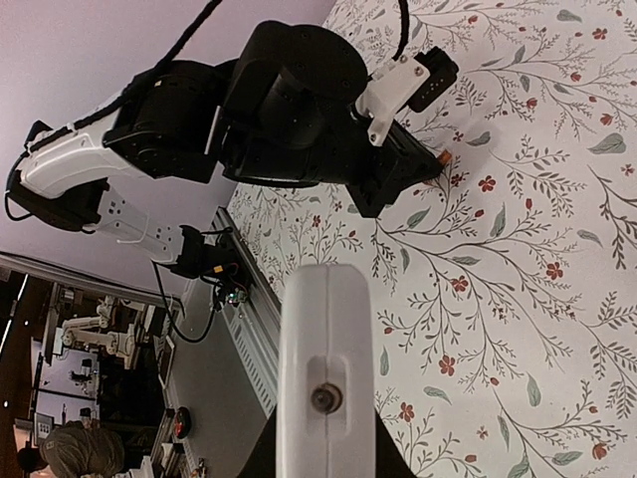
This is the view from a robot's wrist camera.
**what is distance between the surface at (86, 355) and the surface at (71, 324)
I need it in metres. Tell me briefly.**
~3.180 m

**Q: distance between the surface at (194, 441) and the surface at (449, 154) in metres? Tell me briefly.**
Around 0.745 m, point to point.

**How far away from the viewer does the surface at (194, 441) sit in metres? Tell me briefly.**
Roughly 0.631 m from the viewpoint.

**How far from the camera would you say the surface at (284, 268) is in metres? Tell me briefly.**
Roughly 0.517 m.

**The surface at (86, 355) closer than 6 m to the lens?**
Yes

